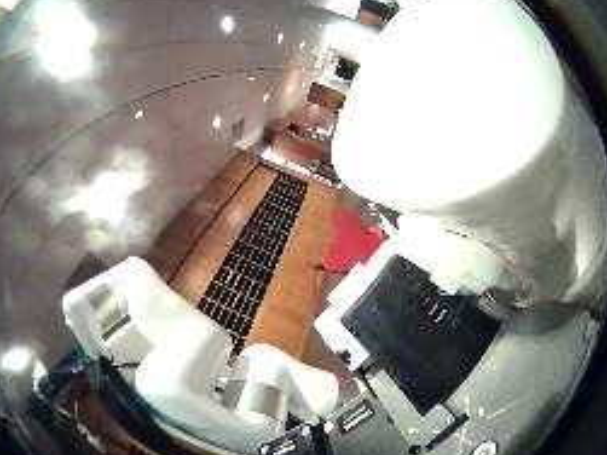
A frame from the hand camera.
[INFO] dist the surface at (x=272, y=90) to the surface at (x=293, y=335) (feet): 18
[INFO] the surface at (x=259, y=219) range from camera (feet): 12
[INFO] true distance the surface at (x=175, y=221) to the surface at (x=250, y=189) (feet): 6
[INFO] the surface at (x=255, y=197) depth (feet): 13
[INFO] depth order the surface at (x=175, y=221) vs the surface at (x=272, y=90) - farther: surface at (x=272, y=90)
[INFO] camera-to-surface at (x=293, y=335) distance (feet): 9
